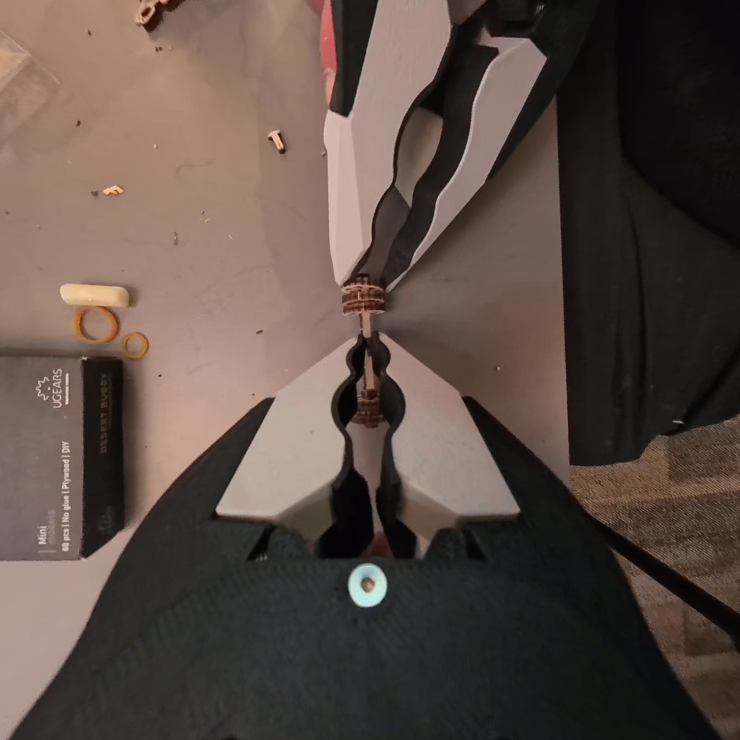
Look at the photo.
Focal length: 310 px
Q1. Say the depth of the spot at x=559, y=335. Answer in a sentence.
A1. Looking through the camera, the spot at x=559, y=335 is about 17.4 centimetres away.

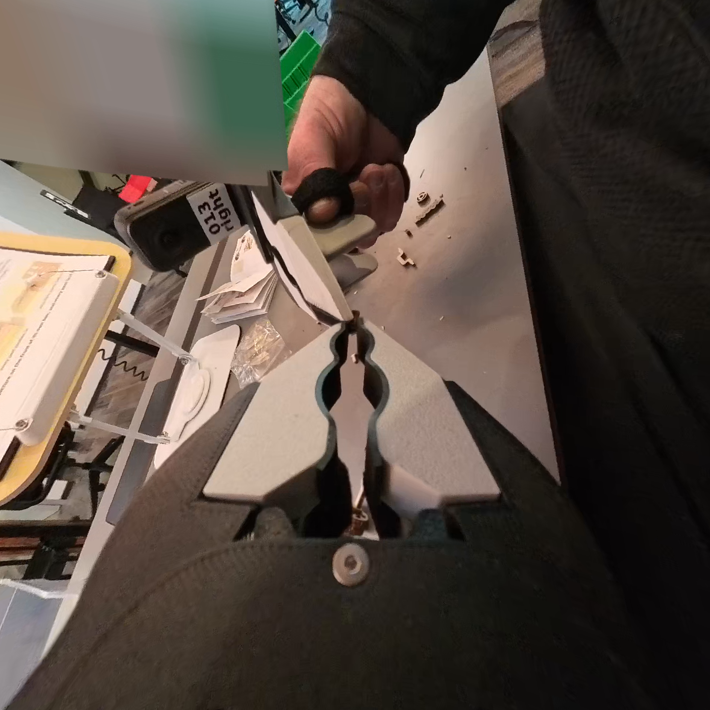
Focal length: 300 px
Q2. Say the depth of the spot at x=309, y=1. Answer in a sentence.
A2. Looking through the camera, the spot at x=309, y=1 is about 393.5 centimetres away.

